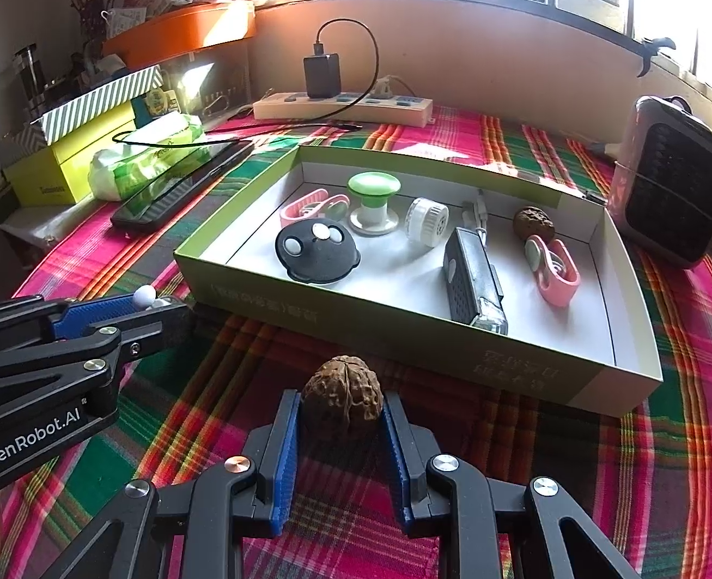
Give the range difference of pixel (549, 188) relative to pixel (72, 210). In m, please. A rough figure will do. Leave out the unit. -0.10
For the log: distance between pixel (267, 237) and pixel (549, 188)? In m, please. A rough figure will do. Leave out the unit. 0.20
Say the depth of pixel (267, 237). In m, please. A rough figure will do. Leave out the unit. 0.21
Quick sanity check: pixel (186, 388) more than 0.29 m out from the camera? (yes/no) No.
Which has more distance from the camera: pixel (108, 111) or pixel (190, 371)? pixel (108, 111)
